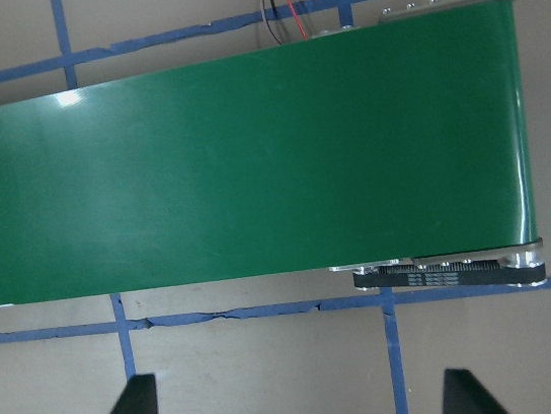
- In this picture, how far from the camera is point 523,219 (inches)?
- Estimated at 11.6 inches.
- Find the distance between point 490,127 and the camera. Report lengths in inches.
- It's about 11.6 inches away.
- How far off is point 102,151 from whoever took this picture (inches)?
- Close to 13.1 inches.
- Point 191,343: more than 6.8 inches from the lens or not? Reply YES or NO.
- YES
